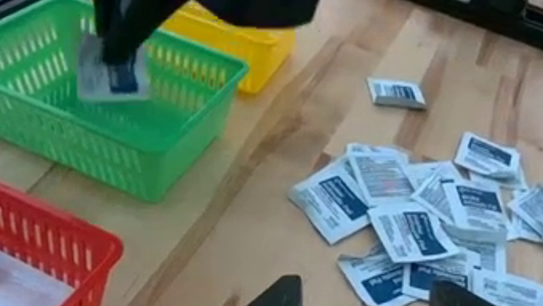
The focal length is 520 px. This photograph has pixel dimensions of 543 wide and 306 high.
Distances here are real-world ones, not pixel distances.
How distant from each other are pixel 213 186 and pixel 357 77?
0.199 metres

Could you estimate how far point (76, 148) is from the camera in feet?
1.045

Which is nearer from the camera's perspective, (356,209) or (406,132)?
(356,209)

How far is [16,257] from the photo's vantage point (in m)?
0.268

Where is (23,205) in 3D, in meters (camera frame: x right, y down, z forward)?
(-0.114, 0.025, 0.249)

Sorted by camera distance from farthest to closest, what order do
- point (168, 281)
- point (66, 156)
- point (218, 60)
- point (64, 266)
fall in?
point (218, 60), point (66, 156), point (168, 281), point (64, 266)

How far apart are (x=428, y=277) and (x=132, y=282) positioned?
6.89 inches

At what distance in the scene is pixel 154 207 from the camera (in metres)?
0.331

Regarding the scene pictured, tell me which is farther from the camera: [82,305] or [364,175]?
[364,175]

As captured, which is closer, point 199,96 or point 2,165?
point 2,165

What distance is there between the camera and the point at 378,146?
1.336ft

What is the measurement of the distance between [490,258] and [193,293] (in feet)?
0.633

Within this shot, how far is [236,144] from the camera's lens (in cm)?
38.6

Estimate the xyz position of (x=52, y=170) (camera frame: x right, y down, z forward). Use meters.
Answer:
(-0.137, 0.012, 0.342)

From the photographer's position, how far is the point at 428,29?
0.582 m

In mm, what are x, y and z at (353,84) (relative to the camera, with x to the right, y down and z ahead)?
(75, -62, 474)

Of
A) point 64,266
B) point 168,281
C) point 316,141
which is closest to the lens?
point 64,266

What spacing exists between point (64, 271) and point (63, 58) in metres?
0.201

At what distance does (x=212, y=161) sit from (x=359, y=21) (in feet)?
0.938

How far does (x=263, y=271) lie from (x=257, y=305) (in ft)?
0.713

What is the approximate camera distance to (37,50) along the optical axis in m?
0.385

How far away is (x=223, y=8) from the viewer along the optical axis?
0.757ft

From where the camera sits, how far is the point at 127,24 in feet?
0.974
